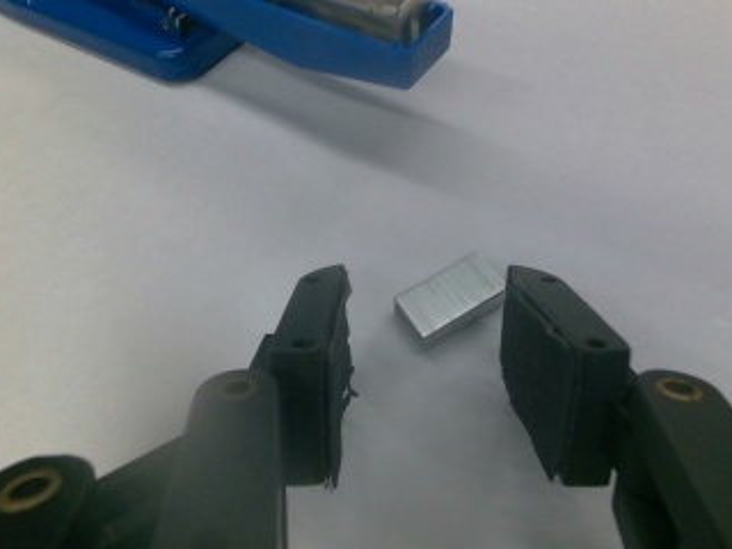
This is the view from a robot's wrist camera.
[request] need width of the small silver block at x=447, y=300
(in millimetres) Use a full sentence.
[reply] The small silver block at x=447, y=300 is approximately 14 millimeters in width.
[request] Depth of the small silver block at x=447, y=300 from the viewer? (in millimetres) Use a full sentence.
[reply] In this image, the depth of the small silver block at x=447, y=300 is roughly 119 millimeters.
